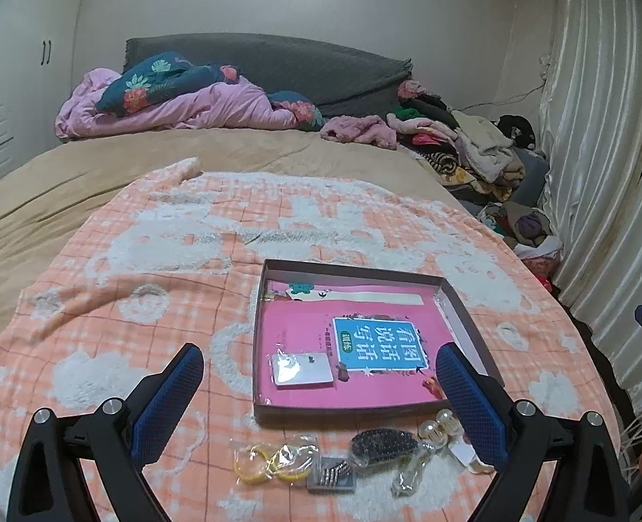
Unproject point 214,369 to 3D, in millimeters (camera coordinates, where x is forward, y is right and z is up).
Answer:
(286, -118, -119)

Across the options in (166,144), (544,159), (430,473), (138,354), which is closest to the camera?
(430,473)

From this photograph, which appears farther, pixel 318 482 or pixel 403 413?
pixel 403 413

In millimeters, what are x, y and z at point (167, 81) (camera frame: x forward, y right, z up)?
(1065, -748, 888)

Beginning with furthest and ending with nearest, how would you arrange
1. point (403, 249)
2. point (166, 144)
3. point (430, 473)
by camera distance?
1. point (166, 144)
2. point (403, 249)
3. point (430, 473)

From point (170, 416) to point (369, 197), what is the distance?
0.780 metres

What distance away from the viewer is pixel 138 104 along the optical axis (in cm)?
101.9

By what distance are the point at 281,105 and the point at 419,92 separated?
103.1 cm

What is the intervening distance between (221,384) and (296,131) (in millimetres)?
1391

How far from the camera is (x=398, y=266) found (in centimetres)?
52.7

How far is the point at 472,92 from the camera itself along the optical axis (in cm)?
184.4

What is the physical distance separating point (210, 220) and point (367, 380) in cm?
40.9

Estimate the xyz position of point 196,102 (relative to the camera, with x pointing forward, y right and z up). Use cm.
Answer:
(117.2, -60.8, 78.8)

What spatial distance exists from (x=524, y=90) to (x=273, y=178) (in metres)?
2.162

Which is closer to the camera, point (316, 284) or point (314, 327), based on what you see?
point (314, 327)

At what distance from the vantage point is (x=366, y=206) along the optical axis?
2.414ft

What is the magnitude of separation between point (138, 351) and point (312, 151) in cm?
102.0

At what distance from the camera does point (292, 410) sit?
23.6 cm

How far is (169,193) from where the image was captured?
1.890 feet

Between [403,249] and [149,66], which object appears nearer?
[403,249]

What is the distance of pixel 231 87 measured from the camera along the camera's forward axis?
1.223 m

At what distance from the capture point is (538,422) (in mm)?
53

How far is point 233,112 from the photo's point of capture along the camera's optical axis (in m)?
1.244
